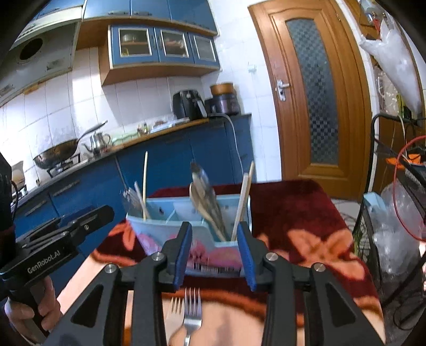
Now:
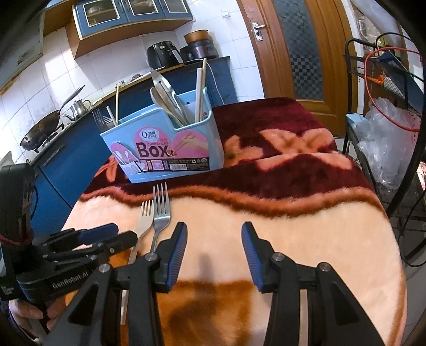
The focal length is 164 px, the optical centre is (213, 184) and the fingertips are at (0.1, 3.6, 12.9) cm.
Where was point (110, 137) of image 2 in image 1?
[140, 228]
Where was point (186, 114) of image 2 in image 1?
[223, 218]
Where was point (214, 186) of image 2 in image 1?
[244, 296]
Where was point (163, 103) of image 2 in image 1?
[200, 202]
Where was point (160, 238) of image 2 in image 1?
[192, 343]
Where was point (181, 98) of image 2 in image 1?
[220, 201]
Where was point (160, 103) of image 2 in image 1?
[197, 202]
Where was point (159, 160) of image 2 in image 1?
[191, 262]
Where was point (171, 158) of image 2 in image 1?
[204, 264]
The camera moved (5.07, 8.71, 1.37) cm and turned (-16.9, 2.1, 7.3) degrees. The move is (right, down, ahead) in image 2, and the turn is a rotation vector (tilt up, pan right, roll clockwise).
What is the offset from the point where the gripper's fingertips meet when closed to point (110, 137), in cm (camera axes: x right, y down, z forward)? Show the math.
Match in image 1: (140, 228)
Lens distortion: too large to triangulate
Depth by eye: about 22.0 cm
Right of the camera: about -16.7 cm
Down from the camera: about -7.8 cm
From the fingertips = (right, down, depth) - fingertips = (-16.7, -7.8, 22.0) - (0.1, 3.6, 12.9) = (-16.8, -11.4, 9.1) cm
Between the fingers? no
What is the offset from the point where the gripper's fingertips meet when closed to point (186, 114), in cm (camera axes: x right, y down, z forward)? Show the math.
Match in image 1: (223, 218)
Lens distortion: too large to triangulate
Depth by eye: about 23.8 cm
Right of the camera: about -4.3 cm
Down from the camera: about -11.1 cm
From the fingertips = (right, down, depth) - fingertips = (-4.3, -11.1, 23.8) - (0.1, 3.6, 12.9) = (-4.4, -14.7, 10.9) cm
Between the fingers? no
